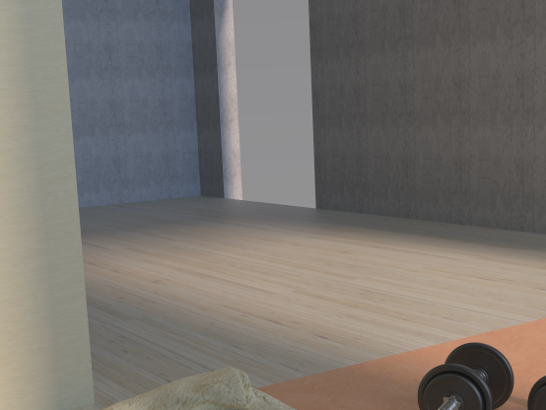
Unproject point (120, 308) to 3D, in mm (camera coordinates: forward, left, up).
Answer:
(3525, 618, -422)

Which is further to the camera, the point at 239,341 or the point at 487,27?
the point at 487,27

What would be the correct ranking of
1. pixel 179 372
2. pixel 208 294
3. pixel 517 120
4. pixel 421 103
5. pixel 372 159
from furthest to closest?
pixel 372 159
pixel 421 103
pixel 517 120
pixel 208 294
pixel 179 372

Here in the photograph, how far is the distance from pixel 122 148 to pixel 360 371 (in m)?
5.79

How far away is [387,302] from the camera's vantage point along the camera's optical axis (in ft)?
11.3

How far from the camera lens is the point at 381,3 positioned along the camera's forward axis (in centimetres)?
603

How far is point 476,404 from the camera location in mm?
1911

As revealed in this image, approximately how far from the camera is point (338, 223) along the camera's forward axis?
5920mm

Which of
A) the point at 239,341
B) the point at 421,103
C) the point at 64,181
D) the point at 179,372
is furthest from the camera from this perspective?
the point at 421,103

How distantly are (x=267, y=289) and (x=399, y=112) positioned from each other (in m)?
2.55

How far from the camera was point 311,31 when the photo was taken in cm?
673

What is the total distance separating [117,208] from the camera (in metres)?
7.57

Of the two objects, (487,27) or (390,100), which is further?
(390,100)

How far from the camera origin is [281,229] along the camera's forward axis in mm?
5748

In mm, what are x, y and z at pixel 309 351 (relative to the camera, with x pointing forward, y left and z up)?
(2772, -118, -468)

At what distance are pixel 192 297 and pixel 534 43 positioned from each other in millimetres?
2572

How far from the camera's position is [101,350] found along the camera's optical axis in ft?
9.50

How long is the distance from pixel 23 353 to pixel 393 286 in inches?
75.0

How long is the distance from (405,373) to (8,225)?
3.84 feet

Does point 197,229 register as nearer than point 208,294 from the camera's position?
No

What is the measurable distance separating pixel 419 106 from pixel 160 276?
7.90ft

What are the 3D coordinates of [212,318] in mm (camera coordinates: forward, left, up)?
(3282, 229, -430)

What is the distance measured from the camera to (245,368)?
103 inches
